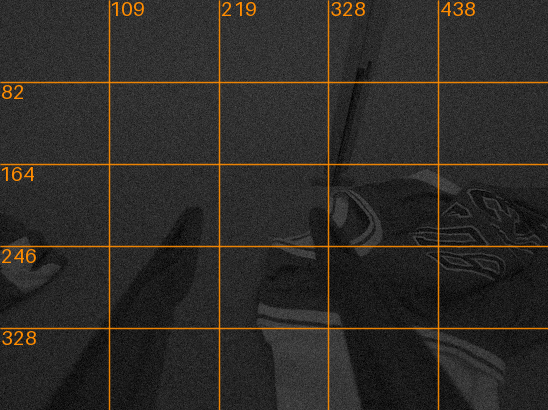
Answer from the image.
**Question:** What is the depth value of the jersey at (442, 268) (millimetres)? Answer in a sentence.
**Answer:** It's 215 mm away.

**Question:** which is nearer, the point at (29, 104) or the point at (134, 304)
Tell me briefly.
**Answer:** The point at (134, 304).

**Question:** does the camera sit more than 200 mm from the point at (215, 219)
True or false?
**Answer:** true

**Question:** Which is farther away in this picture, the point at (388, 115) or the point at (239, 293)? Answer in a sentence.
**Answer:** The point at (388, 115) is farther.

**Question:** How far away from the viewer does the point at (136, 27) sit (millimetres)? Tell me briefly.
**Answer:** Estimated at 502 mm.

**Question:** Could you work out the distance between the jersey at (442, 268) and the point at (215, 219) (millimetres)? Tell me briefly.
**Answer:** 218 mm

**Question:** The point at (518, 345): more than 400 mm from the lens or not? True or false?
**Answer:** false

